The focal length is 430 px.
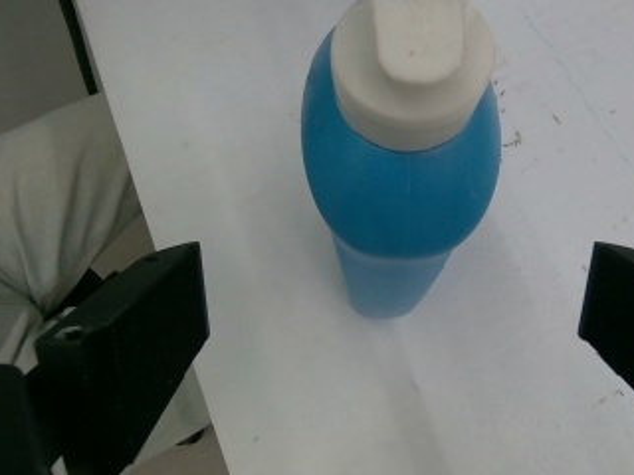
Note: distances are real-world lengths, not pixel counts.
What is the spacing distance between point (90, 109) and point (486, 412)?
1.564 ft

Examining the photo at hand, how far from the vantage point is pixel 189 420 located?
0.403 m

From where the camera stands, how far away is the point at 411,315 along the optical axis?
25.3cm

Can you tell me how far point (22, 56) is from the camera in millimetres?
1133

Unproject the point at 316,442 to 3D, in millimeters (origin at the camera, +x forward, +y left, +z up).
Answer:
(240, 0, -114)

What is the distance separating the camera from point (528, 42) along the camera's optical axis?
29.4cm

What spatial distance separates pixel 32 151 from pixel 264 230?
31.8cm

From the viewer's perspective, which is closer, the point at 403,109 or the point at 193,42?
the point at 403,109

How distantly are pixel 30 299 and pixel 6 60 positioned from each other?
37.77 inches

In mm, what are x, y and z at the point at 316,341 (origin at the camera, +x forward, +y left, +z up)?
(255, 0, -61)

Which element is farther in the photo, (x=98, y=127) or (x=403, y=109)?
(x=98, y=127)

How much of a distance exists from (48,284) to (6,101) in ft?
2.868

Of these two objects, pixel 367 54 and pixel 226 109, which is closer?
pixel 367 54

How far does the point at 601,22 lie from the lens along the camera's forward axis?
0.960 feet

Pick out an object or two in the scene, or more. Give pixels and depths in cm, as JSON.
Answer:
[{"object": "bottle", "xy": [401, 167], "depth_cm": 9.6}]

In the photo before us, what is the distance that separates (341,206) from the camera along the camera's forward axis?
0.106 meters

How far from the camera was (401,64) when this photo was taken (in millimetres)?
72

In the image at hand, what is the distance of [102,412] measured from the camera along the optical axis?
66 mm
